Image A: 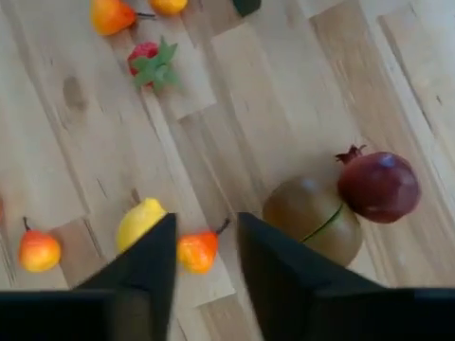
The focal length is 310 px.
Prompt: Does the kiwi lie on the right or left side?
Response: right

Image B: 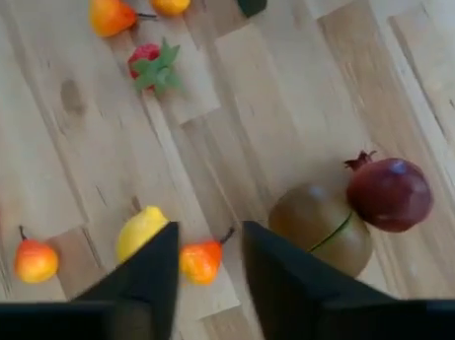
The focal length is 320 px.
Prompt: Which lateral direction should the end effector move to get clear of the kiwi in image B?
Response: left

